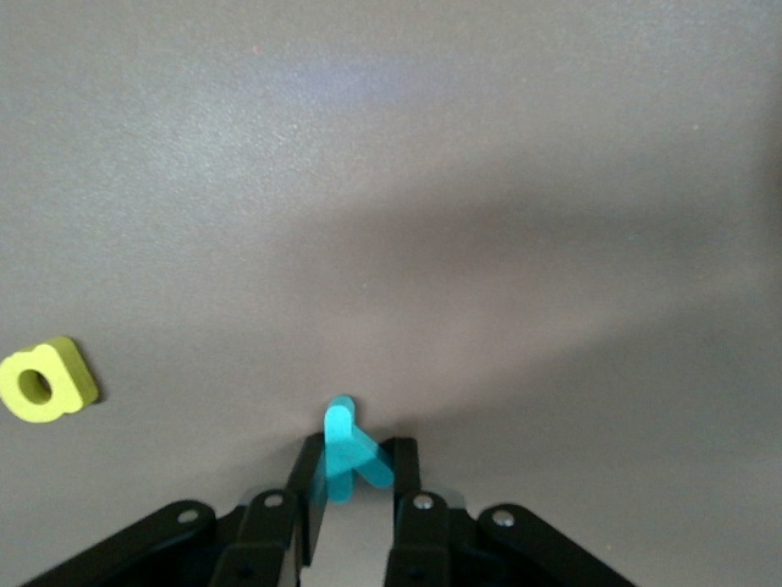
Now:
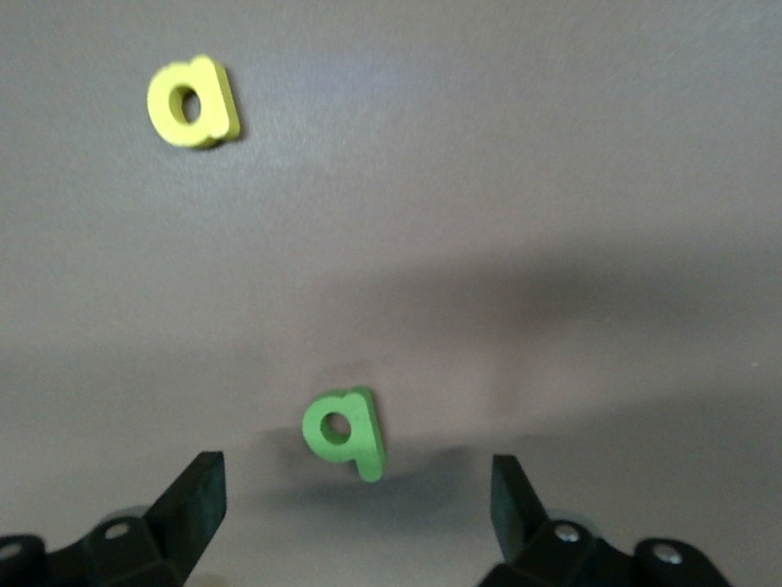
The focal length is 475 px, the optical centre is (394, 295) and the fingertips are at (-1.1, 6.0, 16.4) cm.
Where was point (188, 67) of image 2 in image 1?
[31, 354]
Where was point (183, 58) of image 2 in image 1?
[25, 344]
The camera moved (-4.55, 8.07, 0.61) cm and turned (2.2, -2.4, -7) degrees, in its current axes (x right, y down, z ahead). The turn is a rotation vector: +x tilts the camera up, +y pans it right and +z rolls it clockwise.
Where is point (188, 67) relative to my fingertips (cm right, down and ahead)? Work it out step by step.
Same point in image 1: (31, 354)
Lens distortion: small
Without the rotation = (31, 354) rotated by (-2.2, 2.4, 7) degrees = (55, 328)
Parallax in y = 328 − 67 = 261 px
Pixels from centre = 328 − 295 = 33 px
Depth = (focal length × move down − pixels from centre × move ahead) / parallax = (475 × 8.07 − 33 × 0.61) / 261 = (3833.25 − 20.13) / 261 = 3813.12 / 261 = 14.6 cm
Right of the camera = (x − centre x) × depth / focal length = (188 − 394) × 14.6 / 475 = -6.3 cm
Down from the camera = (y − centre y) × depth / focal length = (67 − 295) × 14.6 / 475 = -7.0 cm
Offset = (right, down, depth) − fingertips = (-6.3, -7.0, 14.6) − (-1.1, 6.0, 16.4) = (-5.2, -13.0, -1.8) cm
If I closed now, would that point be between the fingertips? no
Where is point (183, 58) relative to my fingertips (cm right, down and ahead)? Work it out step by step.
Same point in image 1: (25, 344)
Lens distortion: small
Without the rotation = (25, 344) rotated by (-2.2, 2.4, 7) degrees = (51, 318)
Parallax in y = 318 − 58 = 260 px
Pixels from centre = 318 − 295 = 23 px
Depth = (focal length × move down − pixels from centre × move ahead) / parallax = (475 × 8.07 − 23 × 0.61) / 260 = (3833.25 − 14.03) / 260 = 3819.22 / 260 = 14.7 cm
Right of the camera = (x − centre x) × depth / focal length = (183 − 394) × 14.7 / 475 = -6.5 cm
Down from the camera = (y − centre y) × depth / focal length = (58 − 295) × 14.7 / 475 = -7.3 cm
Offset = (right, down, depth) − fingertips = (-6.5, -7.3, 14.7) − (-1.1, 6.0, 16.4) = (-5.4, -13.3, -1.7) cm
If I closed now, would that point be between the fingertips? no
